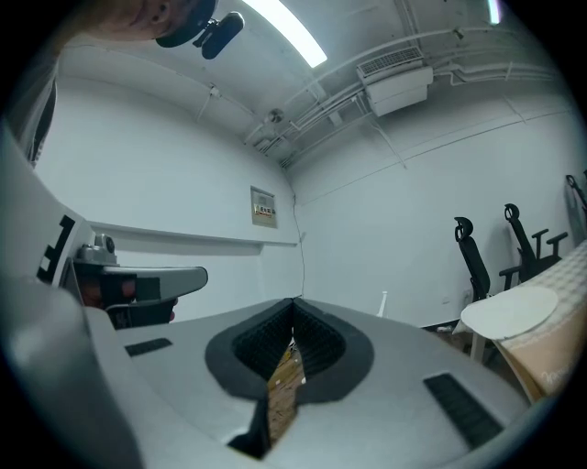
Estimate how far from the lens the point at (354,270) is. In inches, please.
I'd estimate 62.7 inches.
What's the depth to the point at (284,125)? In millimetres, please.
The depth is 1683 millimetres.
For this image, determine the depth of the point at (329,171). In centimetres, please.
191.6 centimetres or so.
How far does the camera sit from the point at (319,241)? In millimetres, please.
It's 1938 millimetres away.
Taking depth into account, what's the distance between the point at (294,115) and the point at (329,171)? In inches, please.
Around 38.0 inches, point to point.
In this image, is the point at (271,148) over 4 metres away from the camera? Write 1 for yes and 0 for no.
0
